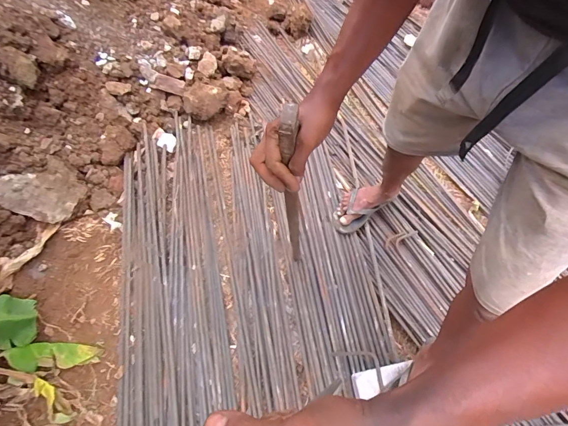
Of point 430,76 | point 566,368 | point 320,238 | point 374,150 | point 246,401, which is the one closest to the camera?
point 566,368

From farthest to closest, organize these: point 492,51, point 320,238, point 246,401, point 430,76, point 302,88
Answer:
point 302,88
point 320,238
point 246,401
point 430,76
point 492,51

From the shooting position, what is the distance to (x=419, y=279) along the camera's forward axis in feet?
3.904

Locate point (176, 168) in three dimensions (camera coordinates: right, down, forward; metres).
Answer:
(-0.428, -0.180, 1.445)

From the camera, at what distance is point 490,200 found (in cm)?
133.2

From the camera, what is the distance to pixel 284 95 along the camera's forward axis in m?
1.615

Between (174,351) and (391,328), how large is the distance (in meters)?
0.697

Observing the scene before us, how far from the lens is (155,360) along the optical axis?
112.2 cm

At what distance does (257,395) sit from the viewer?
1.084m

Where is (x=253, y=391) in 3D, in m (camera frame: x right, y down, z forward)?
(-0.091, 0.554, 1.093)

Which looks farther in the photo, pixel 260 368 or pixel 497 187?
pixel 497 187

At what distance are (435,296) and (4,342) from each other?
131.4 centimetres

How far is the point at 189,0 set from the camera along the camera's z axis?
174.7cm

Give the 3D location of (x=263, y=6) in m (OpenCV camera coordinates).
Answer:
(-0.106, -1.123, 1.908)

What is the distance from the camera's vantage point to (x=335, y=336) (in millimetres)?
1105

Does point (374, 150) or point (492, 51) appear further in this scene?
point (374, 150)

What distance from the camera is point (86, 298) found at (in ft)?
3.903

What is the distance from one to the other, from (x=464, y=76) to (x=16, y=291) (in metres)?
1.381

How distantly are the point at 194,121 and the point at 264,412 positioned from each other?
1.169 metres

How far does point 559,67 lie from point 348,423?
1.442 ft

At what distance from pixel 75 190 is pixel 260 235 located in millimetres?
674

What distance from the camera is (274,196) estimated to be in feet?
4.538

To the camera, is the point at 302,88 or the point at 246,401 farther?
the point at 302,88
